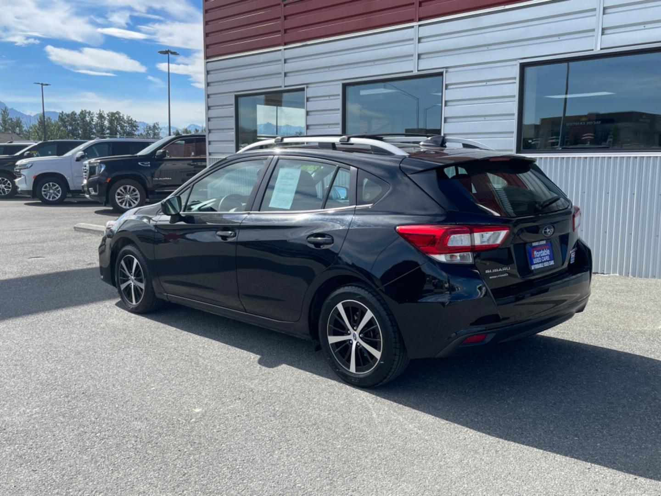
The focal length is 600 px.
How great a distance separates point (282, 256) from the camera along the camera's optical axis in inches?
169

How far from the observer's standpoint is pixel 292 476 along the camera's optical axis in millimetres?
2891

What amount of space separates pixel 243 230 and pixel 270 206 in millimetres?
280

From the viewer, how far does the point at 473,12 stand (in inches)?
316

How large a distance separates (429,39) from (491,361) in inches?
218

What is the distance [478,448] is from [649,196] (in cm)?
503

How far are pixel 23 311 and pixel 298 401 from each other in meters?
3.54

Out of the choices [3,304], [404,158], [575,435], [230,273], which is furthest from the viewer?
[3,304]

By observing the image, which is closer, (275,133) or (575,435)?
(575,435)

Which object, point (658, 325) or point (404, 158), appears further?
point (658, 325)

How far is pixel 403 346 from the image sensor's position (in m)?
3.75

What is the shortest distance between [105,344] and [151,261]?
0.92 meters

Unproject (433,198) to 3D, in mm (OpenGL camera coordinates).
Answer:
(626, 301, -3670)

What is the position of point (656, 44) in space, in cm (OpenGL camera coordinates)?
(360, 225, -665)

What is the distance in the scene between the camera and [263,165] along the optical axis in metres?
4.75

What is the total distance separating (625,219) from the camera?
7168 millimetres

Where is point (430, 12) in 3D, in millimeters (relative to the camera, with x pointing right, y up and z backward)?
(1408, 3304, -8445)

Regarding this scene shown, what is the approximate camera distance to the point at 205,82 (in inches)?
472

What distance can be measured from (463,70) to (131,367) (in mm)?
6017

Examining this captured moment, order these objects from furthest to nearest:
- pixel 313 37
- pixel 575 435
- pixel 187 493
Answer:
pixel 313 37 → pixel 575 435 → pixel 187 493

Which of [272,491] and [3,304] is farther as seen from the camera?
[3,304]

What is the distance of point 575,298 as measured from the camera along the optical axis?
4.09 metres

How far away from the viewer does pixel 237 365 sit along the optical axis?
4.40 meters
